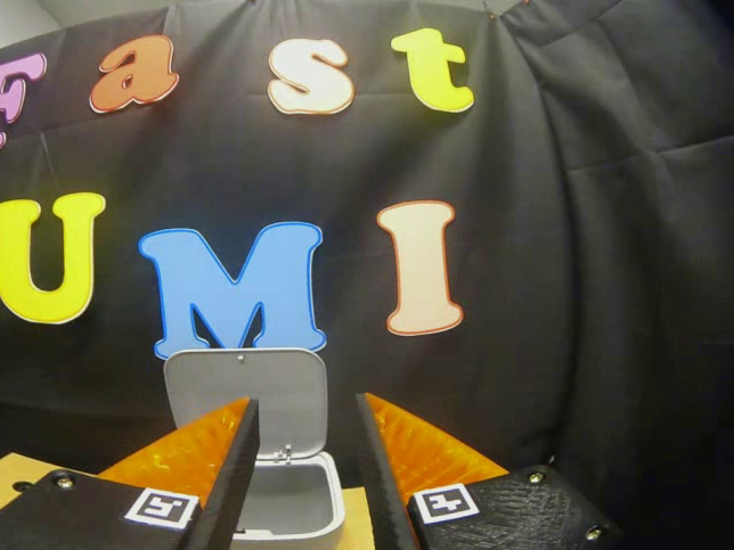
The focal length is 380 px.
The range from the camera to the open bin at (290, 511) is 37.9 cm.
The distance from the point at (221, 376) to the open bin at (290, 511) is 24.0 cm.
The depth of the point at (307, 308) is 66.4 cm.
